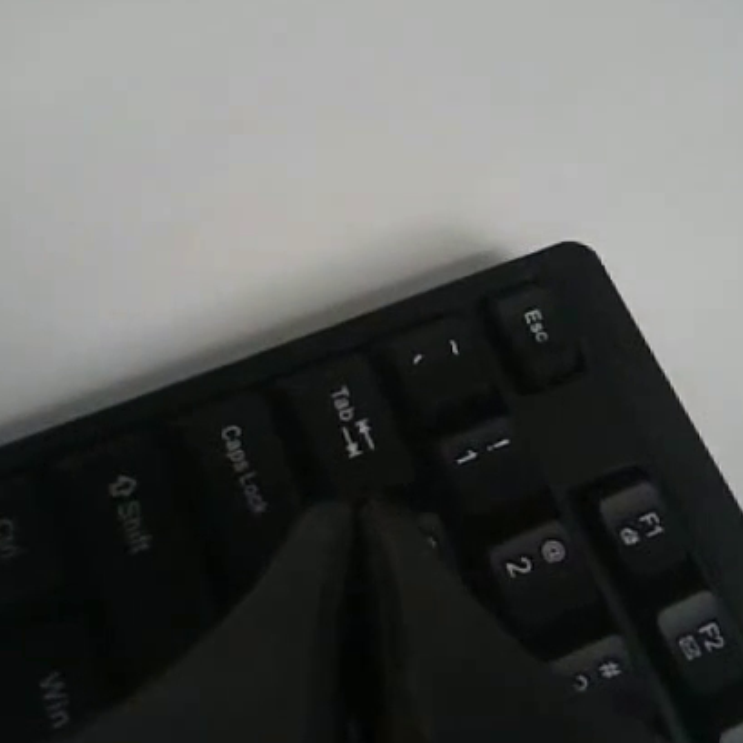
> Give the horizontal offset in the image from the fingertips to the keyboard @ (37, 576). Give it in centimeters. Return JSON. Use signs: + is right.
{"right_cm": -4.8}
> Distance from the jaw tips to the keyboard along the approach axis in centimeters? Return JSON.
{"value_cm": 1.7}
